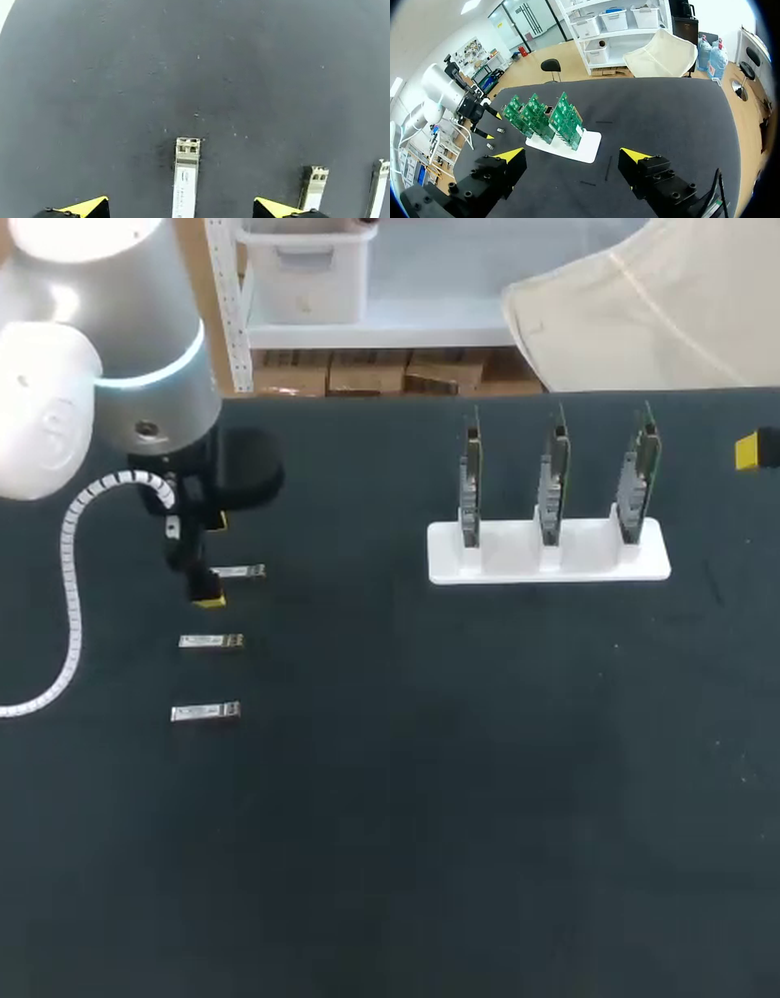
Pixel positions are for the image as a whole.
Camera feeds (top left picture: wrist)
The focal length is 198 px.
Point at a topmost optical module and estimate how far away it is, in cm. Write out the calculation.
Location: (185, 181)
Edge pixels: (174, 181), (196, 182)
Apparent span = √((196 - 174)² + (182 - 181)²) = 22 px
True span ≈ 1.4 cm
Distance = focal length · true span / apparent span = 198 · 1.4 / 22 = 12.6 cm
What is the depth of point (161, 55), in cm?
13.1
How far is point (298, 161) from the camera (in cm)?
11.4
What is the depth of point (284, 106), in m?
0.118
